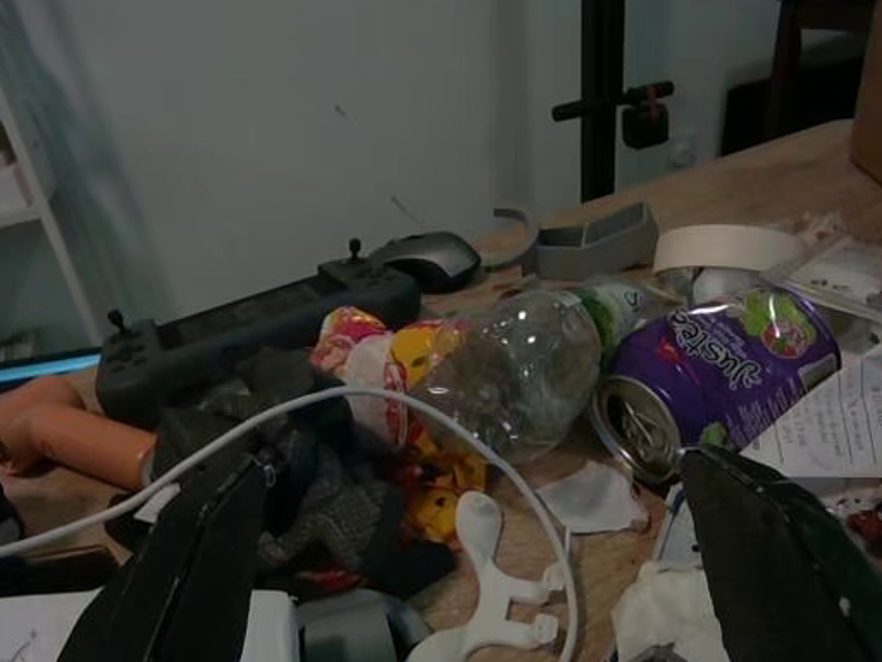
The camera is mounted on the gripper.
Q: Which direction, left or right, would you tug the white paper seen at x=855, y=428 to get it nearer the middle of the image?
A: left
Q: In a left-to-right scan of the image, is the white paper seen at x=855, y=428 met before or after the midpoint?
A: after
